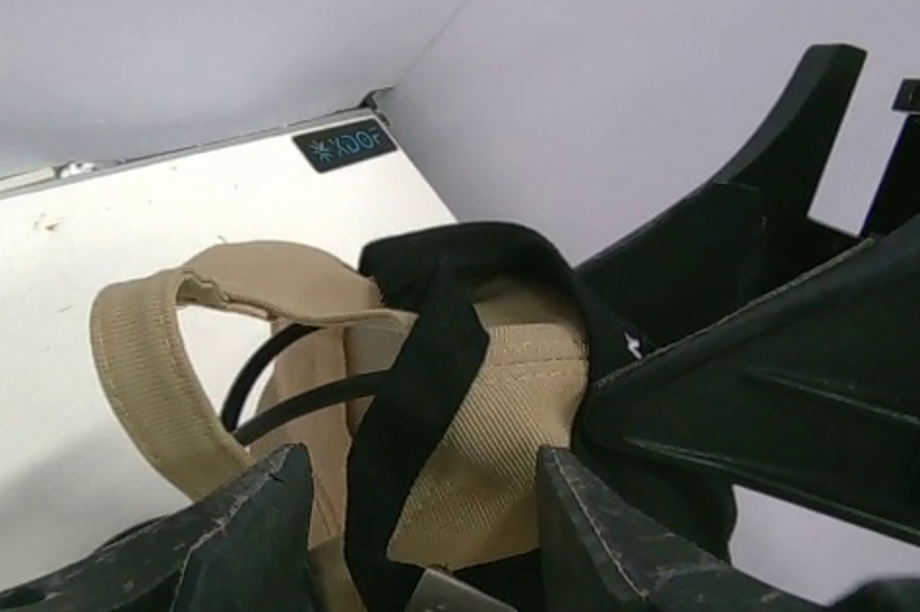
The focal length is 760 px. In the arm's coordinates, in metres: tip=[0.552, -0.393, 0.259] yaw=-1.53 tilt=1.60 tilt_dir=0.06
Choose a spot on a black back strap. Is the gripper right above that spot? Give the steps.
Black back strap: at (415, 370)
Spot straight below the gripper: (402, 476)
Gap right in the picture ~ -0.006 m
Gap up in the picture ~ 0.017 m
Picture right, in the arm's axes = (cos(yaw), sin(yaw)) = (cos(-1.53), sin(-1.53)) = (0.041, -0.999)
Picture up, in the arm's axes = (-sin(yaw), cos(yaw)) = (0.999, 0.041)
Move = gap right * picture right + gap up * picture up = -0.006 * (0.041, -0.999) + 0.017 * (0.999, 0.041) = (0.017, 0.007) m
Goal = tip + move = (0.552, -0.393) + (0.017, 0.007) = (0.569, -0.386) m
Distance to move = sqrt(0.017**2 + 0.007**2) = 0.018 m
Lined up (within 0.02 m)? 0.018 < 0.02, so yes
